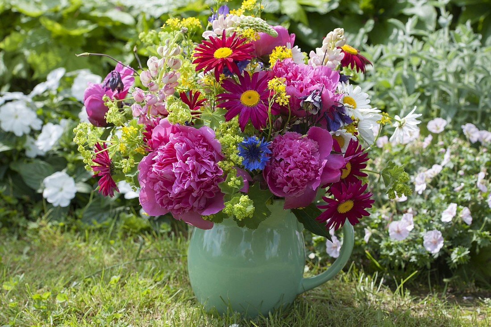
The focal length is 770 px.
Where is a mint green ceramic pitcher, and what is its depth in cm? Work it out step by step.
Pixel: (255, 264)
Opposite edges: (189, 274), (352, 248)
Size in the image = sqrt((352 - 189)^2 + (274 - 248)^2) = 165 px
Actual size ≈ 24.0 cm
Distance from the camera = focal length * actual size / size in the image = 770 * 24.0 / 165 = 112.0 cm
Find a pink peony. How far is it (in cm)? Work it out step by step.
Pixel: (182, 174)
Opposite edges: (178, 125), (188, 223)
Size in the image = sqrt((188 - 178)^2 + (223 - 125)^2) = 99 px
Actual size ≈ 12.4 cm
Distance from the camera = focal length * actual size / size in the image = 770 * 12.4 / 99 = 96.4 cm
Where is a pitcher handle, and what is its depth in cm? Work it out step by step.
Pixel: (337, 262)
Opposite edges: (300, 293), (353, 231)
Size in the image = sqrt((353 - 300)^2 + (293 - 231)^2) = 82 px
Actual size ≈ 12.1 cm
Distance from the camera = focal length * actual size / size in the image = 770 * 12.1 / 82 = 113.6 cm
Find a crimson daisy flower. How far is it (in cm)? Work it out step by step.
Pixel: (222, 54)
Opposite edges: (193, 61), (253, 48)
Size in the image = sqrt((253 - 193)^2 + (61 - 48)^2) = 61 px
Actual size ≈ 7.7 cm
Distance from the camera = focal length * actual size / size in the image = 770 * 7.7 / 61 = 97.2 cm
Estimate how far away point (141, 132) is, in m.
1.015
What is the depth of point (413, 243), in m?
1.358
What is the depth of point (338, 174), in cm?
97.6
